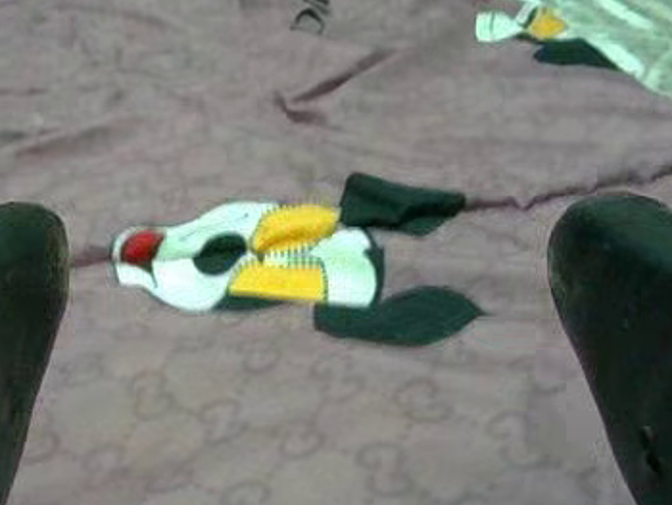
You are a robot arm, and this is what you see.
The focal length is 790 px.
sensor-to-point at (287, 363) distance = 24 cm.
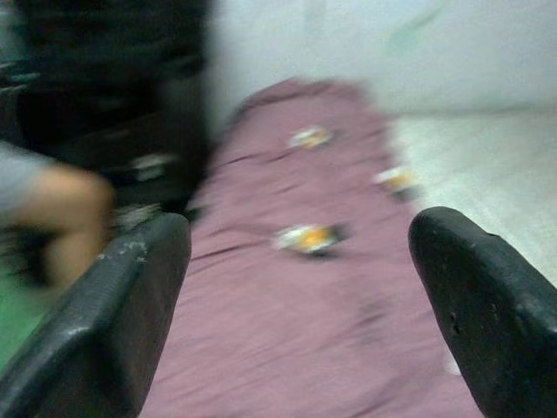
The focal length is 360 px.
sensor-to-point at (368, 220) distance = 71 cm.
